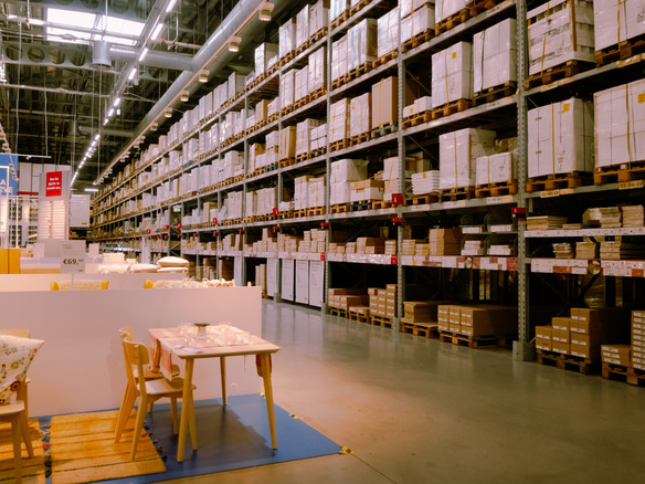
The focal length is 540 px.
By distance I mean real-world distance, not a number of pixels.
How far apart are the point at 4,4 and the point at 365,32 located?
424 inches

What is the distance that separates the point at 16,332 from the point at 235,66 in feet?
50.3

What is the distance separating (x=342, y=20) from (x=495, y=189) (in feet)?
19.1

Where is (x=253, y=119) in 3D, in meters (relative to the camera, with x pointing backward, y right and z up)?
(-15.92, -2.05, 3.62)

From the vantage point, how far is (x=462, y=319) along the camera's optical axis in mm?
8512

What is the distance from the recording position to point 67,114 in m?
23.0

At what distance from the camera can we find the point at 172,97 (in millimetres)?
16999

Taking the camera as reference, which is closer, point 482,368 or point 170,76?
point 482,368

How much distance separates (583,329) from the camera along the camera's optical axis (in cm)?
665

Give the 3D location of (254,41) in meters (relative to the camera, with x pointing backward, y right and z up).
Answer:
(-17.60, -2.23, 6.58)

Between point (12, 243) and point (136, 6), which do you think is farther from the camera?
point (12, 243)

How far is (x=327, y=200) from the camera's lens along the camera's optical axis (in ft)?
40.2

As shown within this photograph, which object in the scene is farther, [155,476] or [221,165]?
[221,165]

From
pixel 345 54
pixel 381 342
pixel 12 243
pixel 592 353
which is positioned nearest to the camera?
pixel 592 353

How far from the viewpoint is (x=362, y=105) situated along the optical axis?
10941mm

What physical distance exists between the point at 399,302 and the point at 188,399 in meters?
6.48

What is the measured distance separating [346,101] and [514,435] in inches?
332

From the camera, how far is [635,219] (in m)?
6.15

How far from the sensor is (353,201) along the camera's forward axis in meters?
11.2

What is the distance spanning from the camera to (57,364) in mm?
4882

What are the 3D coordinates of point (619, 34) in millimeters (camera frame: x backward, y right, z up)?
(-6359, 3427, 2397)

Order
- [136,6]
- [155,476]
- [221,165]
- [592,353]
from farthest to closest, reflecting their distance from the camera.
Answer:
[221,165], [136,6], [592,353], [155,476]

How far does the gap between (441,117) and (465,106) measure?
22.4 inches
